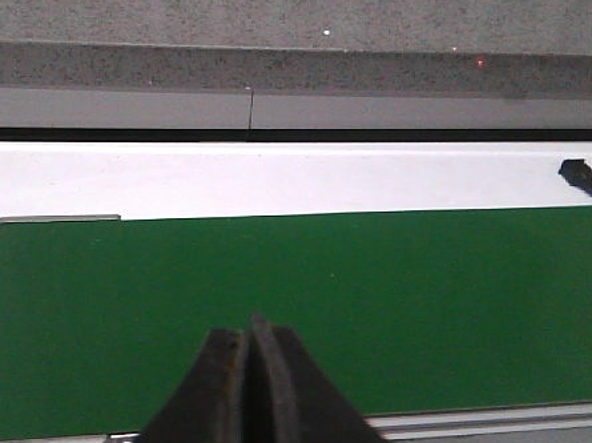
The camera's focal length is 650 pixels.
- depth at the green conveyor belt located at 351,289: 0.388 m.
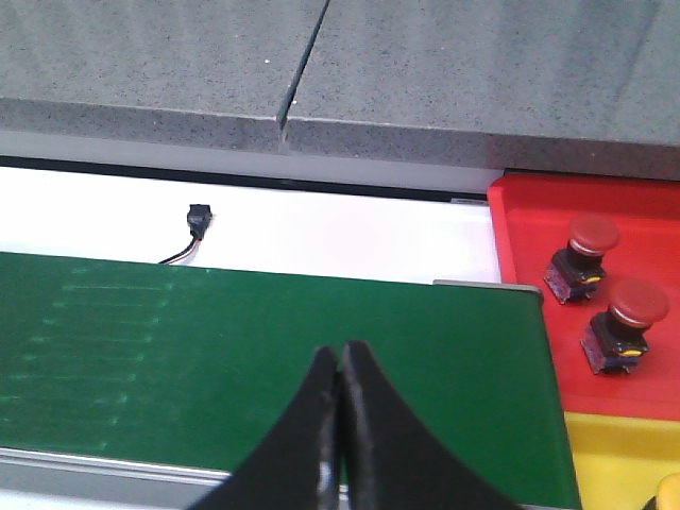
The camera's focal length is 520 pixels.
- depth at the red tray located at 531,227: 0.525 m.
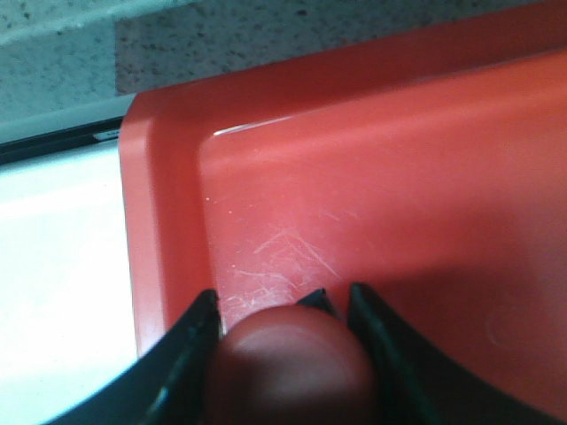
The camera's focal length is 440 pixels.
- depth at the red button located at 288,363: 0.087 m.
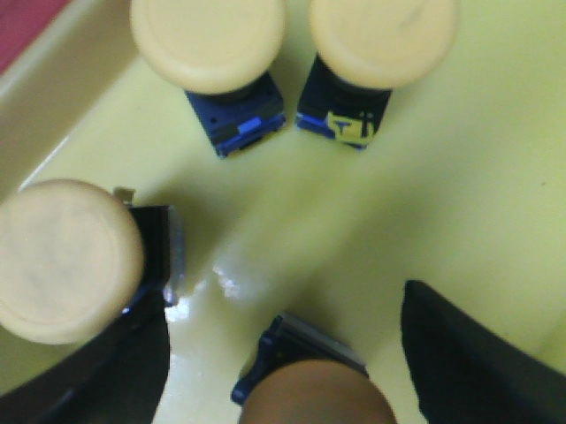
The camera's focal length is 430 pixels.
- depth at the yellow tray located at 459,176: 0.182 m.
